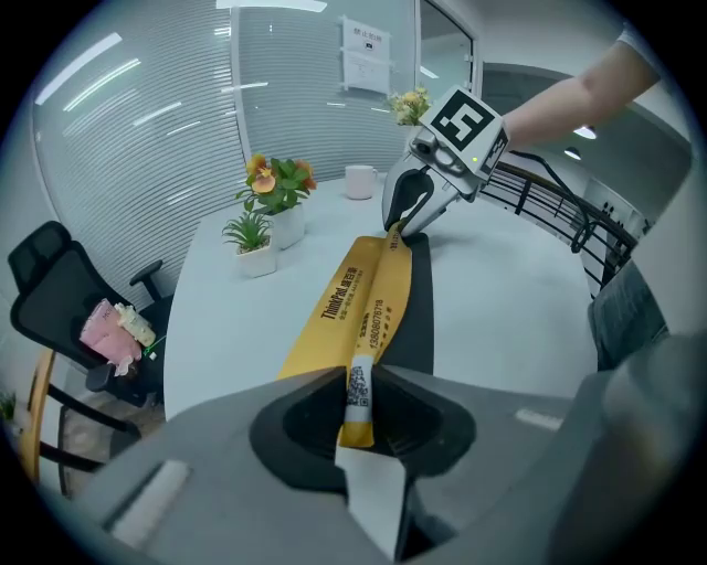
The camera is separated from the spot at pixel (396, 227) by 22.1cm.
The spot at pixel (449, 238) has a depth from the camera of 29.5cm.
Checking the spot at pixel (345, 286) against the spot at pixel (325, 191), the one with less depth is the spot at pixel (345, 286).
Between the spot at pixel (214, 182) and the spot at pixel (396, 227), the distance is 86.3cm.
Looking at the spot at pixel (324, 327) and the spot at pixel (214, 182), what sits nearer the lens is the spot at pixel (324, 327).
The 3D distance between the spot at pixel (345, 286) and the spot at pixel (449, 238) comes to 23.4cm.
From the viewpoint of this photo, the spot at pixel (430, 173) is 17.4cm away.
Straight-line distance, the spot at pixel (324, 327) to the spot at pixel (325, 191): 53.4cm.
